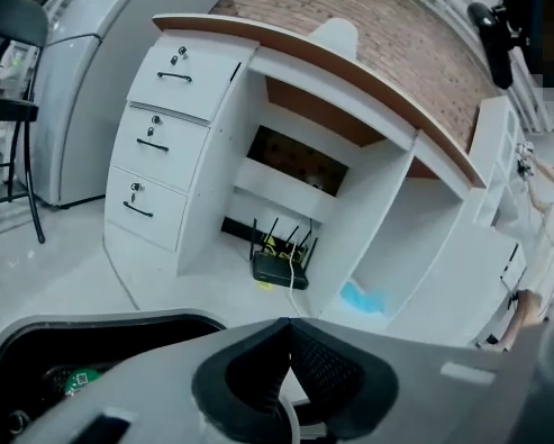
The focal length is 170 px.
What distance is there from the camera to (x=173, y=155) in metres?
0.402

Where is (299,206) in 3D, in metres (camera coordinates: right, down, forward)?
(0.112, -0.080, 0.845)

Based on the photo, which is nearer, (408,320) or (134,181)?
(134,181)

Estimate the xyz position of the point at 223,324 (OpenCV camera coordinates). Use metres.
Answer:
(-0.076, 0.140, 0.206)

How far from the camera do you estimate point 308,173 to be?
3.099ft

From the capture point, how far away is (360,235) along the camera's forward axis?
1.656 feet

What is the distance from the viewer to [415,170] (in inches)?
24.12

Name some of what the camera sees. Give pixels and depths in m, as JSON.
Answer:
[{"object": "black router", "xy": [280, 271], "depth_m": 0.717}]

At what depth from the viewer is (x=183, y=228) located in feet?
1.491

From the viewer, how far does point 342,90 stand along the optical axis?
367 millimetres

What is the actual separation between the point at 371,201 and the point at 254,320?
53.3 cm

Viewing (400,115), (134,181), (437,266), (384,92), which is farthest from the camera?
(437,266)

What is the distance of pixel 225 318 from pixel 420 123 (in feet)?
2.546

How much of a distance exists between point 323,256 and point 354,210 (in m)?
0.244

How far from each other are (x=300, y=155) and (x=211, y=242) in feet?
2.165

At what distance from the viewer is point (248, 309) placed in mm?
499

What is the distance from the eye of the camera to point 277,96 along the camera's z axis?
0.631m

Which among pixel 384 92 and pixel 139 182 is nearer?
pixel 384 92
